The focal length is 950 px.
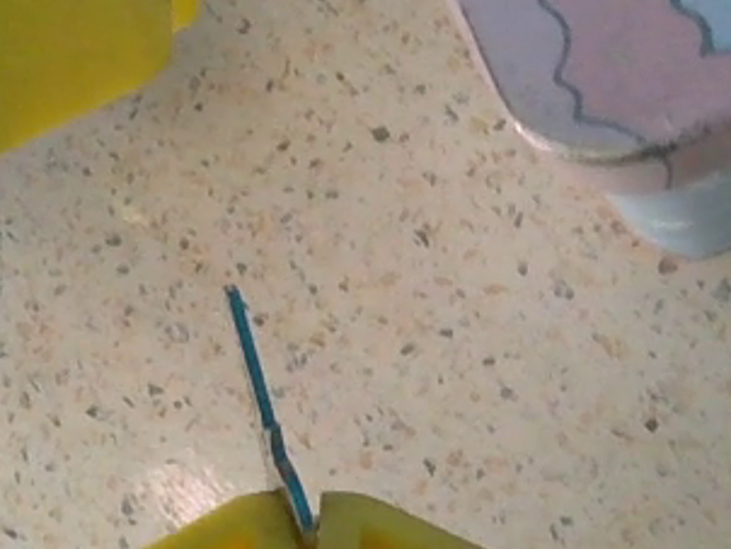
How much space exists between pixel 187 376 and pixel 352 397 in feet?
0.130

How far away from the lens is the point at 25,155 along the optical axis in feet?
0.786

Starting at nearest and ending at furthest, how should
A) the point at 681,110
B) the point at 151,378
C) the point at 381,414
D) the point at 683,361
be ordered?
the point at 681,110
the point at 683,361
the point at 381,414
the point at 151,378

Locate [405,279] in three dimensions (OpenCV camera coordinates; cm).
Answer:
(0.8, 0.1, 19.0)

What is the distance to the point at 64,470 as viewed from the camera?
0.217 metres

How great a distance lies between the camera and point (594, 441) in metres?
0.171

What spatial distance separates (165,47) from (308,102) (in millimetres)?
70

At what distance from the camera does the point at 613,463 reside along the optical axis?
0.554ft

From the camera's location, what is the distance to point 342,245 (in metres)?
0.197

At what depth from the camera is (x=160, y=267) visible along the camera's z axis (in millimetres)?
215

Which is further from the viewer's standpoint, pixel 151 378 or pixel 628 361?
pixel 151 378

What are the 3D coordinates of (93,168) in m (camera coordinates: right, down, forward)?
(-0.067, -0.026, 0.229)

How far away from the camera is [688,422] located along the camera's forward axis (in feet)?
0.541

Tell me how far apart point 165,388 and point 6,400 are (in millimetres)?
48

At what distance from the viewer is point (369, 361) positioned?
0.625 feet

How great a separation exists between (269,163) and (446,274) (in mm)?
49

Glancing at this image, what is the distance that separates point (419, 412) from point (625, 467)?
3.8 centimetres

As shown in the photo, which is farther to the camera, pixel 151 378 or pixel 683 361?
pixel 151 378

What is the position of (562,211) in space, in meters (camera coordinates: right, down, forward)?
(0.036, -0.012, 0.179)

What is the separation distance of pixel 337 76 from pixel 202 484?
0.092 metres

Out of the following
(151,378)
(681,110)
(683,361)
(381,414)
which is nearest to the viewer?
(681,110)

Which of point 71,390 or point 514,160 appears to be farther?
point 71,390

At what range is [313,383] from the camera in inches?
7.66
